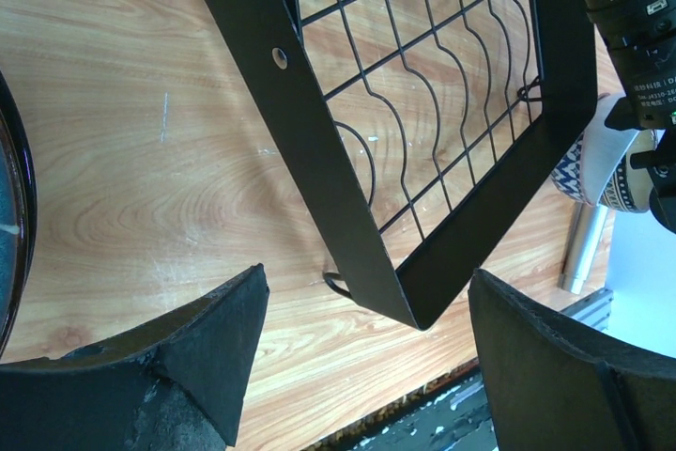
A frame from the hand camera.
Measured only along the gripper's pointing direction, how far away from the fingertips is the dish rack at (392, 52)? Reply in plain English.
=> The forward offset of the dish rack at (392, 52) from the gripper's fingertips along the gripper's axis is 19 centimeters.
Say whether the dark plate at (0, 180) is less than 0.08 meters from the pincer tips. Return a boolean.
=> False
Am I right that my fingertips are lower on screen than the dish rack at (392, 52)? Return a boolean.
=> True.
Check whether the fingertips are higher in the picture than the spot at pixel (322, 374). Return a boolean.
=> True.
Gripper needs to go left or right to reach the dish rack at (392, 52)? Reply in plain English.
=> Relative to the end effector, the dish rack at (392, 52) falls on the right.
